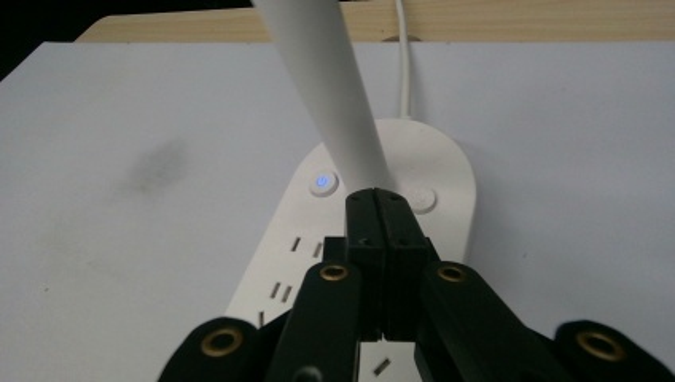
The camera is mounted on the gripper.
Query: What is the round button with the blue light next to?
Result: It is next to the bottom of the white post, on the white base with slots.
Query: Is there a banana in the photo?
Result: No, there isn't one.
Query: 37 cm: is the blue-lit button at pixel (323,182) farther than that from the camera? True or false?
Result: false
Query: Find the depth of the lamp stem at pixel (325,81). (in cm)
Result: Its depth is about 10.5 cm.
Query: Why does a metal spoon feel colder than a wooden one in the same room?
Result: Metal carries heat away from your hand faster than wood does.
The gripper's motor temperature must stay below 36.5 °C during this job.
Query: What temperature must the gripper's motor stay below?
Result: The gripper's motor must stay below 36.5 °C.
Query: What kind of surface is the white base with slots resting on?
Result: It is resting on a flat, pale surface with a dark smudge on it.
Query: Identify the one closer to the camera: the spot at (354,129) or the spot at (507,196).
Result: Should be the spot at (354,129).
